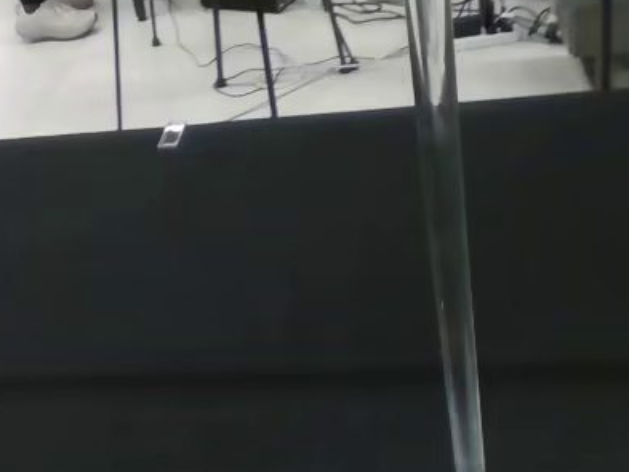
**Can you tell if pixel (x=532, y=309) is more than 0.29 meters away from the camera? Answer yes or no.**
yes

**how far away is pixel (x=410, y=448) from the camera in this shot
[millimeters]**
I'd say 546 millimeters.

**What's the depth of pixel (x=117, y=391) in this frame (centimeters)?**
Somewhere near 61.0 centimeters.

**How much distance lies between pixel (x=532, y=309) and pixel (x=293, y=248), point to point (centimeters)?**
17.6 centimeters or so.

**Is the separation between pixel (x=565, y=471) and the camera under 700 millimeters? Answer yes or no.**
yes

